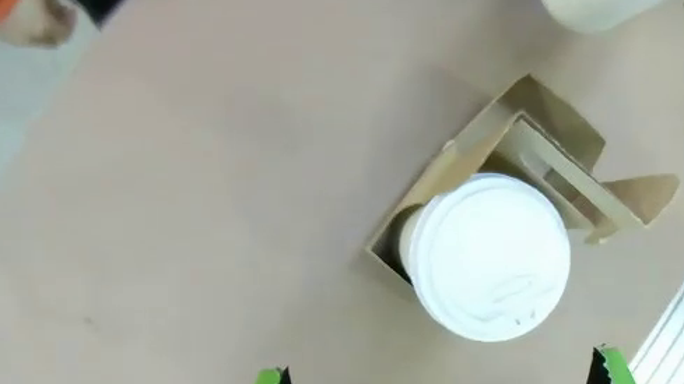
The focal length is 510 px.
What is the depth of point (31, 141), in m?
0.383
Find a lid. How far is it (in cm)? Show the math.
Pixel: (490, 243)
Endpoints: (421, 299), (561, 219)
Apparent size = √((561 - 421)² + (299 - 219)²) = 161 px
Physical size ≈ 8.9 cm
Depth = focal length × physical size / apparent size = 510 × 8.9 / 161 = 28.2 cm
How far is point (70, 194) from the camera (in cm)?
39.1
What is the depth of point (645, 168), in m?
0.472
